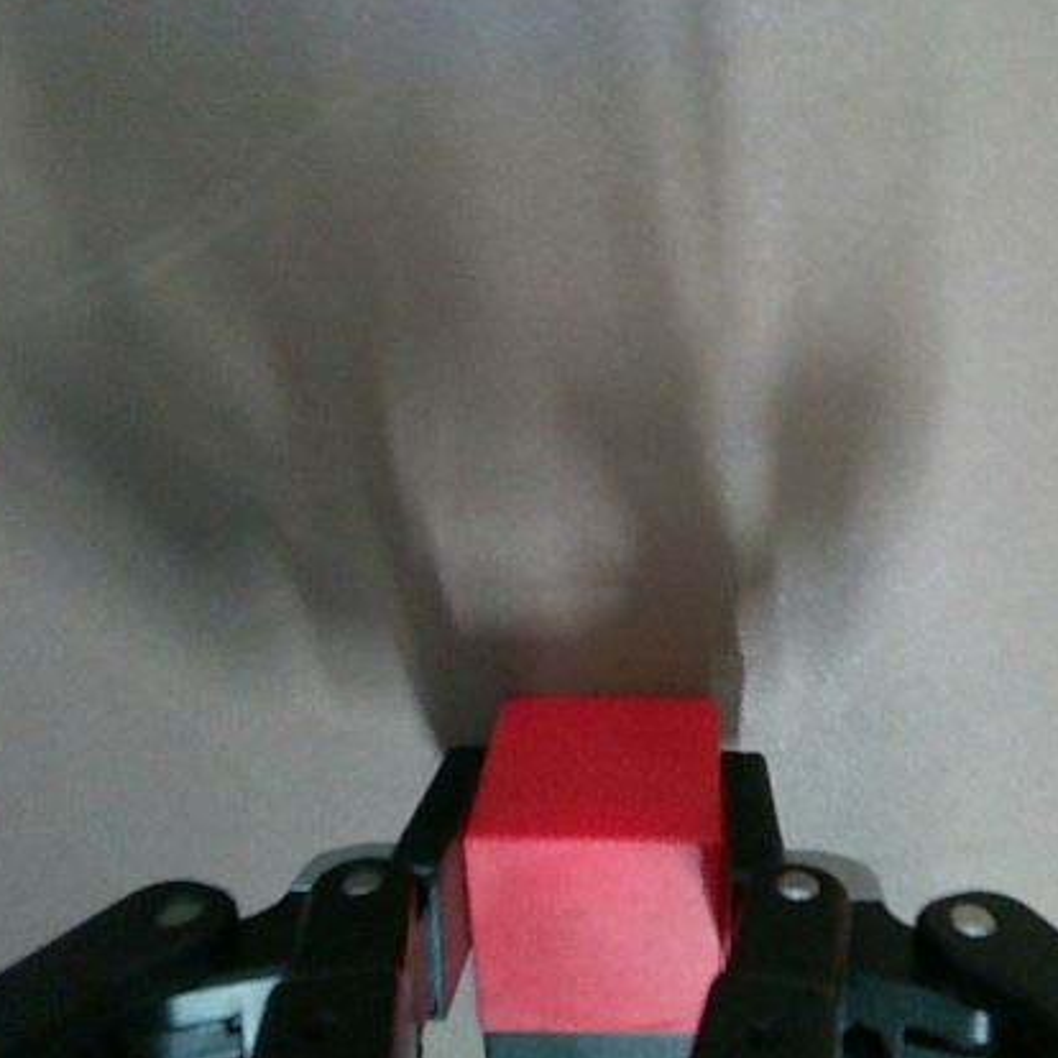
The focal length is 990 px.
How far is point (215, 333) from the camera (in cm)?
13.7
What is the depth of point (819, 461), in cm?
14.6
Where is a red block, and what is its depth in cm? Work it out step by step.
Location: (594, 834)
Edge pixels: (595, 698), (595, 1031)
Span in the image = 1031 - 698 = 333 px
Real span: about 4.6 cm
Distance = focal length * real span / span in the image = 990 * 4.6 / 333 = 13.7 cm
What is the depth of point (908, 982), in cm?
10.7
